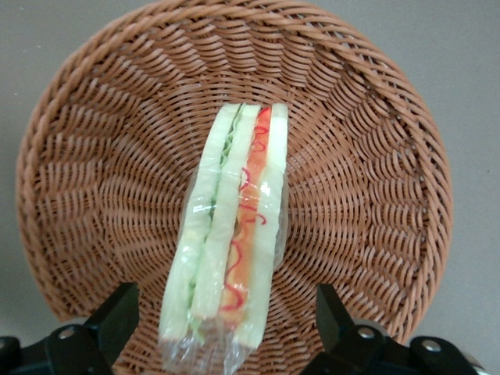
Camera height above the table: 24.8 cm
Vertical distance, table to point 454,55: 0.0 cm
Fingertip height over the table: 9.8 cm
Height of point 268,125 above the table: 5.7 cm
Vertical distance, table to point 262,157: 7.3 cm
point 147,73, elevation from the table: 3.0 cm
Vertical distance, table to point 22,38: 0.0 cm
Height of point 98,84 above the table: 4.3 cm
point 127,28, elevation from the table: 5.9 cm
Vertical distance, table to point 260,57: 3.0 cm
